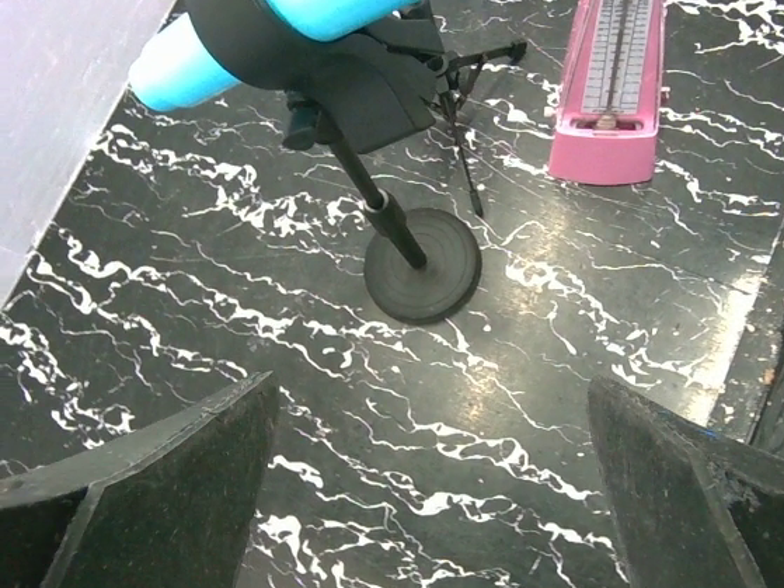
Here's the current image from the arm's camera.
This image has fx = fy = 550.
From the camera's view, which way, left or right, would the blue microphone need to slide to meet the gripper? Right
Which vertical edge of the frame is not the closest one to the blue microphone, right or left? Right
